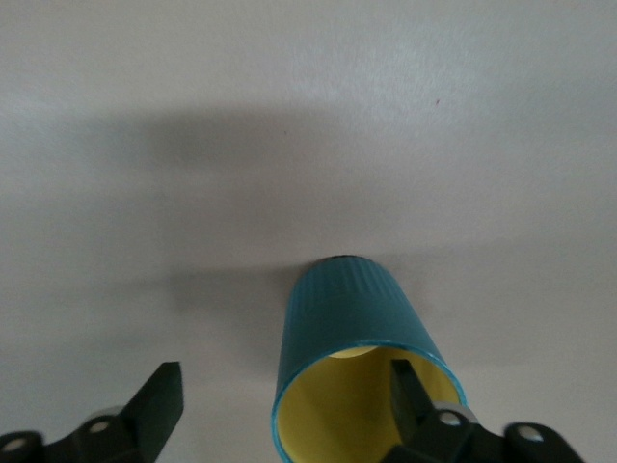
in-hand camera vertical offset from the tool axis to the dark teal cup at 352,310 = Up: 0.024 m.
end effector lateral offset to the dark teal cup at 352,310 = Right: 0.030 m.
